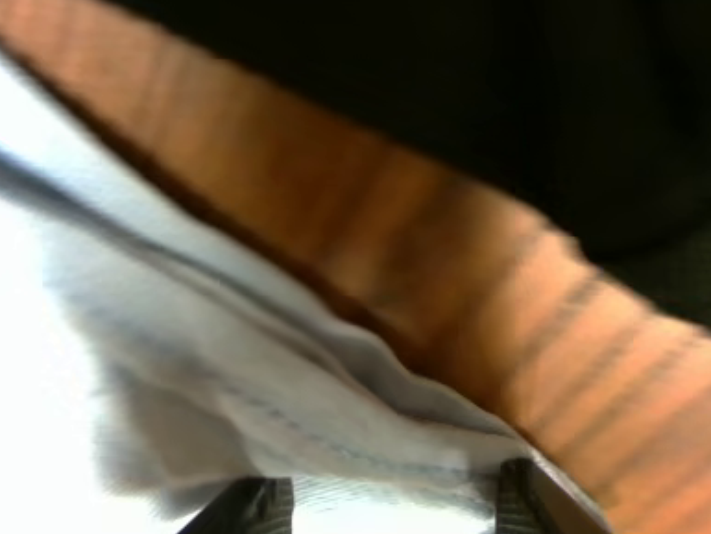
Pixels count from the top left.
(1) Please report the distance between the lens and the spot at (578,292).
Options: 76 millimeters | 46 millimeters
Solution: 76 millimeters
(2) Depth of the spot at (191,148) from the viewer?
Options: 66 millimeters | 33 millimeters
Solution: 66 millimeters
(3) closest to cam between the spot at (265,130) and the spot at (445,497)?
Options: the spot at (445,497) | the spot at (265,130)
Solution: the spot at (265,130)
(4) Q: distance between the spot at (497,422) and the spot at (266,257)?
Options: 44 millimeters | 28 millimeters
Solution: 44 millimeters
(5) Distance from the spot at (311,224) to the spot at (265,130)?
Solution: 13 millimeters
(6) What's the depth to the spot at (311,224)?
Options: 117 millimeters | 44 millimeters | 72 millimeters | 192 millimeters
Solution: 72 millimeters
